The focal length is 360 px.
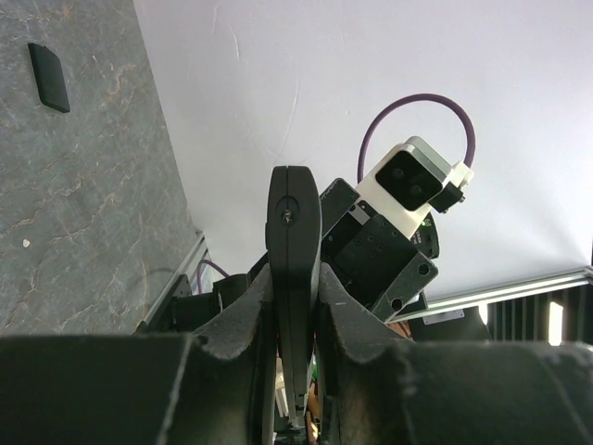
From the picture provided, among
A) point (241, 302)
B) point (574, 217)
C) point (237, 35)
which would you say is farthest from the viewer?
point (574, 217)

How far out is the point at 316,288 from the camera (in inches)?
4.11

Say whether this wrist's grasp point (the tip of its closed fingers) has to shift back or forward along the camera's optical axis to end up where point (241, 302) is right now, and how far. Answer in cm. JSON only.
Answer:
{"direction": "back", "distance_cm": 4.7}

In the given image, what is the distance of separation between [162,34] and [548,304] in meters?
2.92

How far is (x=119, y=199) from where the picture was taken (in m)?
0.46

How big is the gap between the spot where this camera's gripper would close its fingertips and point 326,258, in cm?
12.4

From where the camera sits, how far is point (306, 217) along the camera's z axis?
93 mm

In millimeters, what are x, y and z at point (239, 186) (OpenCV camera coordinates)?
(-136, -79, 791)

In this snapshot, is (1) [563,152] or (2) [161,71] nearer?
(2) [161,71]

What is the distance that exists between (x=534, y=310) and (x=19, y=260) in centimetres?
323.8

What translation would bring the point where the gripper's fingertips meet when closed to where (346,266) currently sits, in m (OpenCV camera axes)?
(0.035, 0.013, 0.121)

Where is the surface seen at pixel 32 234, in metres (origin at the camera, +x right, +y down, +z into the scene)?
(-0.220, 0.009, 0.294)

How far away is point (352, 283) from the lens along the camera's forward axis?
270 mm

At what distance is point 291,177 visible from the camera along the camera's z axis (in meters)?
0.10

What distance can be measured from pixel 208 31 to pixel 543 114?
72.2 centimetres

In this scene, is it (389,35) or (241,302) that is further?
(389,35)

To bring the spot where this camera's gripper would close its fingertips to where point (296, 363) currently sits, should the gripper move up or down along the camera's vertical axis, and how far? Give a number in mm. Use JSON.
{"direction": "down", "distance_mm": 26}

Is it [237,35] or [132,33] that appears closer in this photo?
[132,33]

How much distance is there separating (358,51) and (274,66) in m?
0.17

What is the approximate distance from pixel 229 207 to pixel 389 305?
606 mm

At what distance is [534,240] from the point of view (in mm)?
877

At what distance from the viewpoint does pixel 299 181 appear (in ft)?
0.31

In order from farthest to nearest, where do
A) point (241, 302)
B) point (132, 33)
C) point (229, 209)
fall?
point (229, 209) → point (132, 33) → point (241, 302)

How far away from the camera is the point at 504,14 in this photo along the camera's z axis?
2.344 ft

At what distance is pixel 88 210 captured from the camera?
0.38m

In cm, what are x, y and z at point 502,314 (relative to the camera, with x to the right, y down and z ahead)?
(155.6, 70.9, 279.7)

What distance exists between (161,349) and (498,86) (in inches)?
35.18
